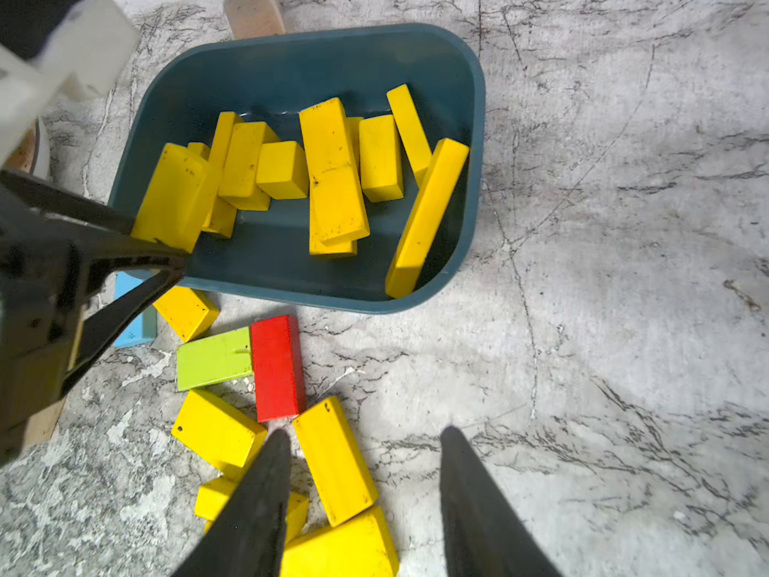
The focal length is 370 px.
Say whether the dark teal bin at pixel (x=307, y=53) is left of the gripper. Yes
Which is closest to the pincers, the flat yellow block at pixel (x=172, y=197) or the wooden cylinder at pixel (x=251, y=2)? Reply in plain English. Go with the flat yellow block.
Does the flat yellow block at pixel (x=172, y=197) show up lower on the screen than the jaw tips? No.
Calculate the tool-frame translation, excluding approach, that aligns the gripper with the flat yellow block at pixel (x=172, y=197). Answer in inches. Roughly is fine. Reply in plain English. Move the gripper 4 inches to the left and 1 inch up.
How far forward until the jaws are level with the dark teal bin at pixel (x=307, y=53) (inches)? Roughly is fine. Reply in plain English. Estimated 9 inches.
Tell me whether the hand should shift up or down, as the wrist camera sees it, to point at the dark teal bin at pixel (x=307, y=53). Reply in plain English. That's a move up.
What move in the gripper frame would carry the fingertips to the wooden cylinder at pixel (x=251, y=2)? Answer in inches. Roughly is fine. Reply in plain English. The TCP reaches the wooden cylinder at pixel (x=251, y=2) after a tool-frame translation of 4 inches to the left, 5 inches up and 12 inches forward.
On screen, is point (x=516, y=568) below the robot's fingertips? Yes.
